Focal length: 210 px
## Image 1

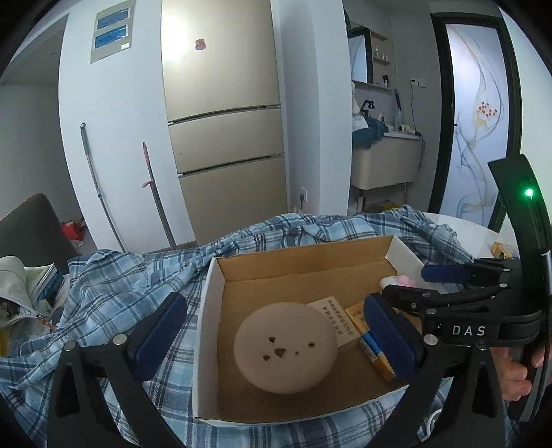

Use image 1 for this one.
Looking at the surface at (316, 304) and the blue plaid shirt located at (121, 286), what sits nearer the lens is the surface at (316, 304).
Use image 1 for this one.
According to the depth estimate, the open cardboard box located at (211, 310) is 19.1cm from the camera.
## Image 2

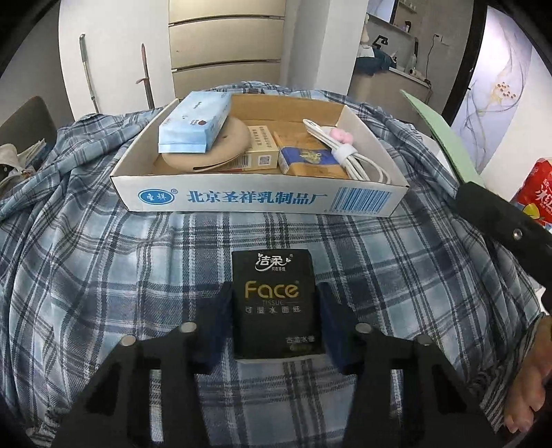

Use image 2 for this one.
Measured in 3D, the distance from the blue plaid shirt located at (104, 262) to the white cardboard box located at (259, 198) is 13.3cm.
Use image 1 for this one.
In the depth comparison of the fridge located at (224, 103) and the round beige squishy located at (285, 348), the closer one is the round beige squishy.
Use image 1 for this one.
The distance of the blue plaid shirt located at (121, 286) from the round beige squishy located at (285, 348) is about 25.3cm.
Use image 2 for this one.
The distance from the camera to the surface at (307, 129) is 19.8cm.
